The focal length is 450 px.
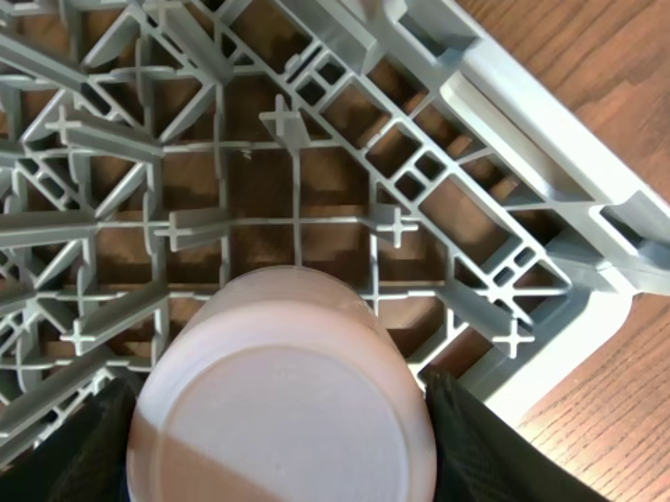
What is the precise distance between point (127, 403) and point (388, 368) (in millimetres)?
53

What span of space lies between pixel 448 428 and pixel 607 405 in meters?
0.216

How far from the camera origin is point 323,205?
237mm

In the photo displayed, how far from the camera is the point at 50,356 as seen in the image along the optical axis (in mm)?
241

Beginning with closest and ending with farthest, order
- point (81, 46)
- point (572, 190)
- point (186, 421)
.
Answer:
point (186, 421) → point (572, 190) → point (81, 46)

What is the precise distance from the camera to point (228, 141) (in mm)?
231

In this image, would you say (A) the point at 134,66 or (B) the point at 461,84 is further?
(A) the point at 134,66

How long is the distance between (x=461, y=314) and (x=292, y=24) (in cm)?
16.2

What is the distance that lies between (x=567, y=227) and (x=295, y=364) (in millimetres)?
197

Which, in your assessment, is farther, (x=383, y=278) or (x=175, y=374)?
(x=383, y=278)

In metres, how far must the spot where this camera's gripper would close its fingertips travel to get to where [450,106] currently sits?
0.133

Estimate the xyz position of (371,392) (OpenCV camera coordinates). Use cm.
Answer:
(0.6, 2.4, 7.8)

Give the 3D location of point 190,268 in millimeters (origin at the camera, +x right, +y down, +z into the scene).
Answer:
(-78, 9, 238)

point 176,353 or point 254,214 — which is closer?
point 176,353

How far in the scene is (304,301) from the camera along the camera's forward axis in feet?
0.279

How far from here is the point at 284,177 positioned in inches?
9.24

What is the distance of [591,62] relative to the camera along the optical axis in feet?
0.784

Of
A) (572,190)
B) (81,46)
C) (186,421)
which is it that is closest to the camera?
(186,421)

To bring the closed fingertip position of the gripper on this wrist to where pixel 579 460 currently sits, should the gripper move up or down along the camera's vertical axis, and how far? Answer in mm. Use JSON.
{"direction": "down", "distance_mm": 80}

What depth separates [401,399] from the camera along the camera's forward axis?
0.263 feet

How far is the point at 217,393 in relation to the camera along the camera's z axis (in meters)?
0.076

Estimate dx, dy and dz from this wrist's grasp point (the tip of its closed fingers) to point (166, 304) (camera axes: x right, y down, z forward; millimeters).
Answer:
(-79, -6, 139)

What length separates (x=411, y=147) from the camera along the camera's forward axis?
9.34 inches

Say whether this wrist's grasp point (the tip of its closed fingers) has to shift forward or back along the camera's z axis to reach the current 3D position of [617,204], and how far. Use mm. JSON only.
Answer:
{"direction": "forward", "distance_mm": 52}

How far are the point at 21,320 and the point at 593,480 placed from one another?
0.325 meters

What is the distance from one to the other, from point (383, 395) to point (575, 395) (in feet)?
0.723

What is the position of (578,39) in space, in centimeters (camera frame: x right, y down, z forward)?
(12.0, -10.5, 23.8)
